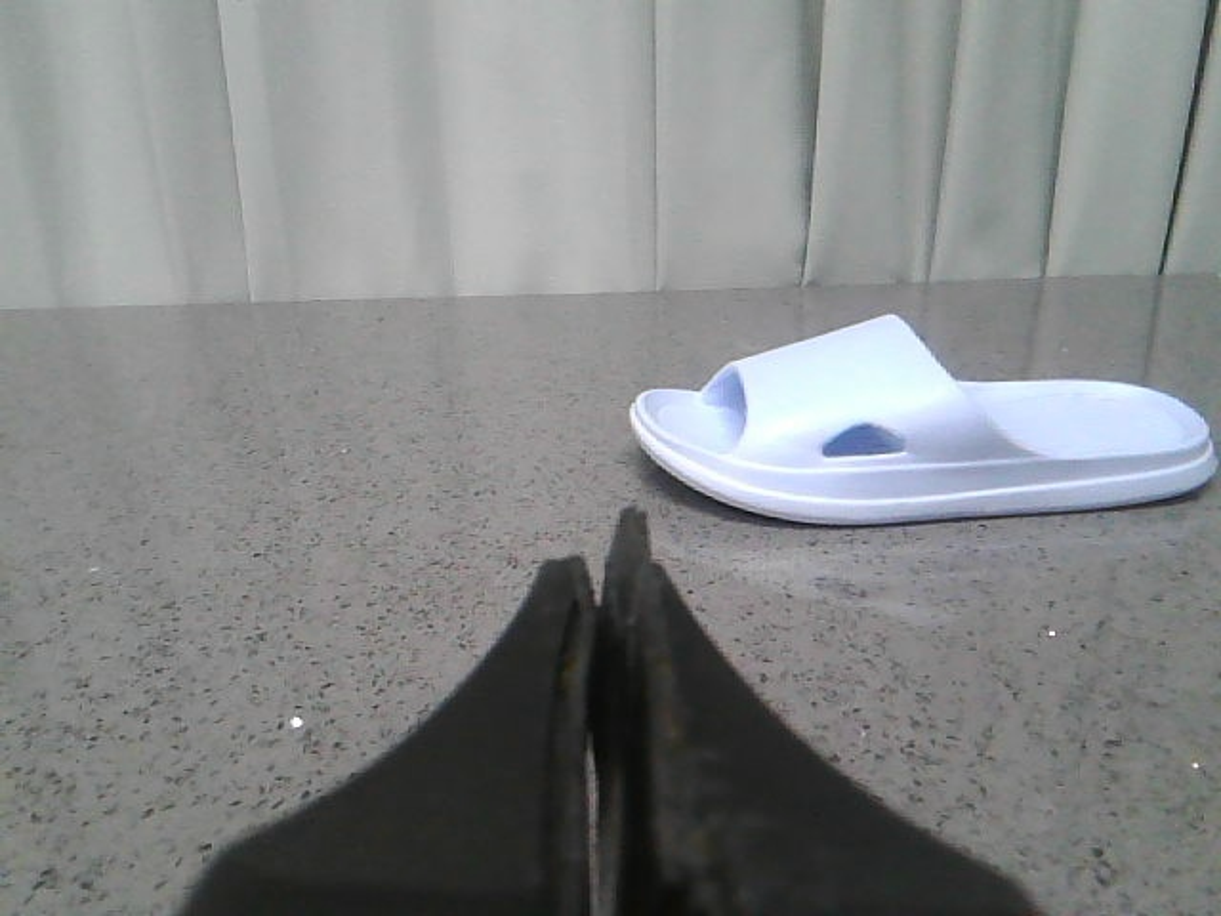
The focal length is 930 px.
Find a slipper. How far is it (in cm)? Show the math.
Location: (842, 428)
Edge pixels: (637, 435), (1176, 400)
Apparent size = √((1176 − 637)² + (435 − 400)²) = 540 px
Real size ≈ 22.8 cm
Distance from the camera = focal length × real size ÷ apparent size = 930 × 22.8 ÷ 540 = 39.3 cm
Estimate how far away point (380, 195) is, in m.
0.706
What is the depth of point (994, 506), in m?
0.356
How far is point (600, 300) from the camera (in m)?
0.717
